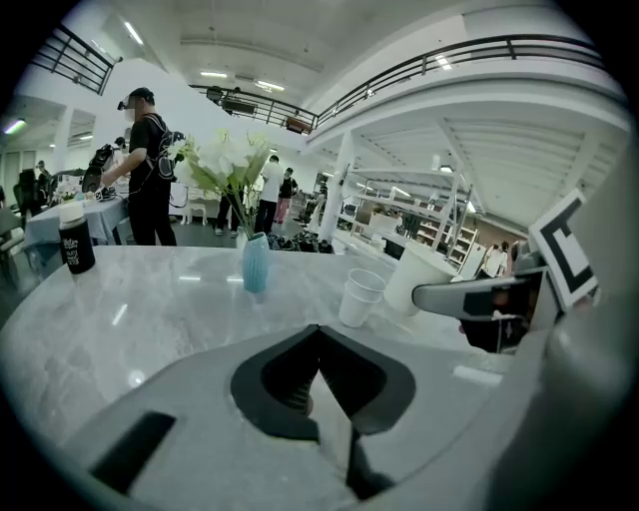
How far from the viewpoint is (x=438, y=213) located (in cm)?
123.9

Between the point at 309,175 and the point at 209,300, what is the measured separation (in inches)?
214.70

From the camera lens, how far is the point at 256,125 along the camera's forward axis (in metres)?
3.255

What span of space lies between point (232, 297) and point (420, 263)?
1.044ft

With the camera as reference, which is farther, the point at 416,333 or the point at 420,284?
the point at 416,333

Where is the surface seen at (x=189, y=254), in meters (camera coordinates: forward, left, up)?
(0.355, 0.379, -0.006)

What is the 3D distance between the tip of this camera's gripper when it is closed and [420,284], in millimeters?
103

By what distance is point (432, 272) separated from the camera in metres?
0.132

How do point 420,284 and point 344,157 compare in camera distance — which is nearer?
point 420,284

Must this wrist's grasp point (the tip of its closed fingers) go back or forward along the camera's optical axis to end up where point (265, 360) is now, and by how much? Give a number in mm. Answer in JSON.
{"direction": "back", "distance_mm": 50}

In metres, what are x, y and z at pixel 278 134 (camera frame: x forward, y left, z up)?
(3.665, 1.239, 3.450)

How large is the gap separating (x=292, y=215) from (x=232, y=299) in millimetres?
4911

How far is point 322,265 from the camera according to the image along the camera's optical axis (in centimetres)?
51.7

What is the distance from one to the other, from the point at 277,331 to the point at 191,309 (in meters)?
0.159

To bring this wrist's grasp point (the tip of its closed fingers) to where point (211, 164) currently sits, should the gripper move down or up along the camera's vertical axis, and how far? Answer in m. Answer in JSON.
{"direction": "up", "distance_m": 0.171}

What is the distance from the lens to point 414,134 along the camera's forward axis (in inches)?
78.65

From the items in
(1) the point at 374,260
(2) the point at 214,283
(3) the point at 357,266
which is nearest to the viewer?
(2) the point at 214,283

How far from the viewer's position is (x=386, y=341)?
25.7cm

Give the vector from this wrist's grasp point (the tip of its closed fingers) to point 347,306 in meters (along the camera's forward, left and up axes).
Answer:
(0.163, -0.044, -0.051)

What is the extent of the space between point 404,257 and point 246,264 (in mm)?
270

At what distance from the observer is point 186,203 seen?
2189mm

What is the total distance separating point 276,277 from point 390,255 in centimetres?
270.8

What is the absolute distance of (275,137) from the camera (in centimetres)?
367.7

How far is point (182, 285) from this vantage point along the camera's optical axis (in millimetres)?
245

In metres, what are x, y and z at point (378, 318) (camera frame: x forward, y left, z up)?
(0.319, -0.135, -0.155)

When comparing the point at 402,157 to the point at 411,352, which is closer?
the point at 411,352

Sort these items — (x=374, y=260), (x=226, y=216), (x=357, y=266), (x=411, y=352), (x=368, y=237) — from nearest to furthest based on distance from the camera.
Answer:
(x=411, y=352) → (x=357, y=266) → (x=374, y=260) → (x=226, y=216) → (x=368, y=237)
